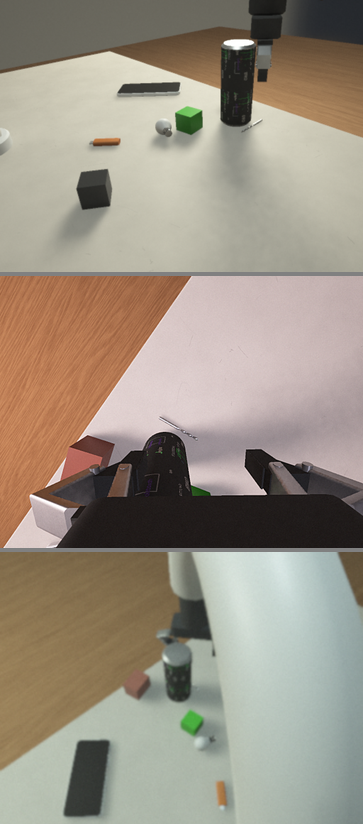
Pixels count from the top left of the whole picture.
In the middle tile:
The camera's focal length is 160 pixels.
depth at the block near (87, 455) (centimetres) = 16.4
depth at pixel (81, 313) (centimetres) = 90.3
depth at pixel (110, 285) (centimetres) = 88.1
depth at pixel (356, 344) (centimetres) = 18.8
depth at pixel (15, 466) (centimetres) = 107.6
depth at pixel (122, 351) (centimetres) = 95.4
